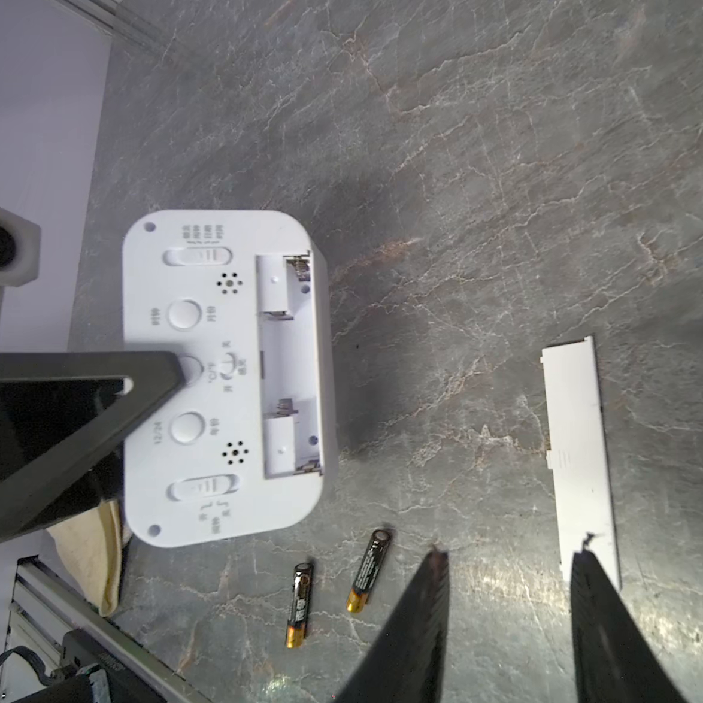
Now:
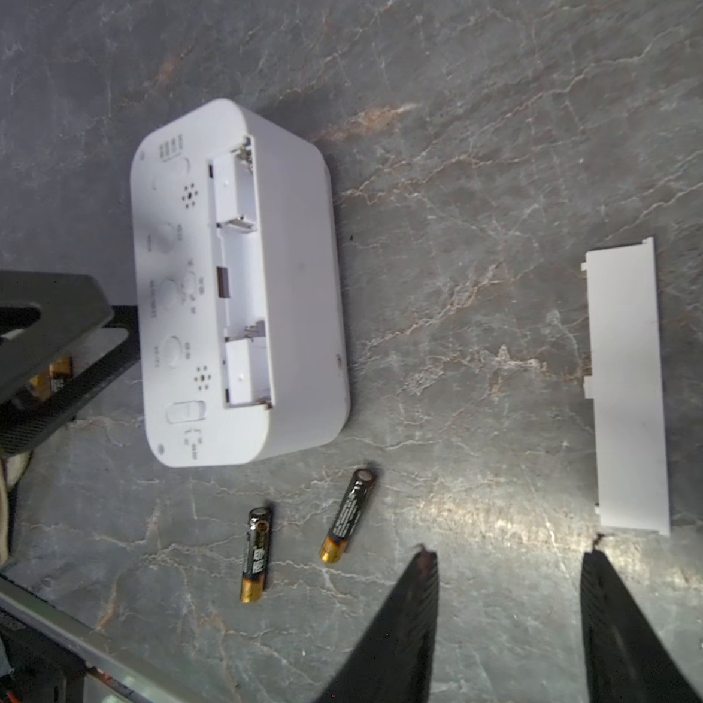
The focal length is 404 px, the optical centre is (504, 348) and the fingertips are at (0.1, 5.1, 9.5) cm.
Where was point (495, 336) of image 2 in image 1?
[479, 417]
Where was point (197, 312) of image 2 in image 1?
[234, 391]
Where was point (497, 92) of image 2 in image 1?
[476, 227]
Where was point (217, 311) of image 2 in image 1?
[260, 390]
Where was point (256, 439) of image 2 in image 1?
[307, 503]
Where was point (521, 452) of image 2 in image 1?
[501, 515]
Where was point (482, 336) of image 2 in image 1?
[469, 417]
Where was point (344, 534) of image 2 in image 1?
[364, 586]
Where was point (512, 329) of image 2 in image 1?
[491, 411]
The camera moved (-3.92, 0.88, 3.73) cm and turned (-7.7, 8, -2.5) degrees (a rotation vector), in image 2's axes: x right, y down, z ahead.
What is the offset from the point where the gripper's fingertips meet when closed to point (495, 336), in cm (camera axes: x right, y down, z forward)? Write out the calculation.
In image 1: (479, 417)
Lens distortion: small
Corrected for the turn = (479, 417) rotated by (7.7, -8, 2.5) degrees = (420, 360)
Parallax in x = 420 - 495 = -75 px
Pixels from centre = 420 - 504 = -84 px
Depth = (focal length · move right - pixels from centre · move ahead) / parallax = (404 · (-3.92) - (-84) · 3.73) / (-75) = (-1583.68 - (-313.32)) / (-75) = -1270.36 / (-75) = 16.9 cm
Right of the camera = (x - centre x) · depth / focal length = (495 - 504) · 16.9 / 404 = -0.4 cm
Down from the camera = (y - centre y) · depth / focal length = (336 - 348) · 16.9 / 404 = -0.5 cm
From the fingertips = (right, down, depth) - fingertips = (-0.4, -0.5, 16.9) - (0.1, 5.1, 9.5) = (-0.5, -5.6, 7.4) cm
Between the fingers? no
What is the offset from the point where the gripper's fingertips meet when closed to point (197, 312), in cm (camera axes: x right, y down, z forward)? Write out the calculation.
In image 1: (234, 391)
Lens distortion: small, but non-square pixels can throw off triangulation
Depth ≈ 16.3 cm
Right of the camera ≈ -12.4 cm
Down from the camera ≈ -1.3 cm
From the fingertips = (right, down, depth) - fingertips = (-12.4, -1.3, 16.3) - (0.1, 5.1, 9.5) = (-12.5, -6.4, 6.8) cm
Between the fingers? no
